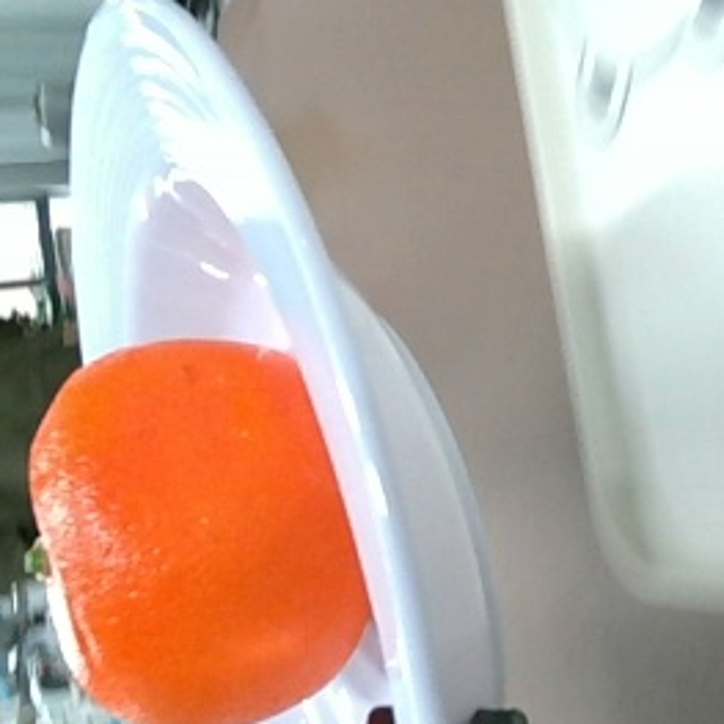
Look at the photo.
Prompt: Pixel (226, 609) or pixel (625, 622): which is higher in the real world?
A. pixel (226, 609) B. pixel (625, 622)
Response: A

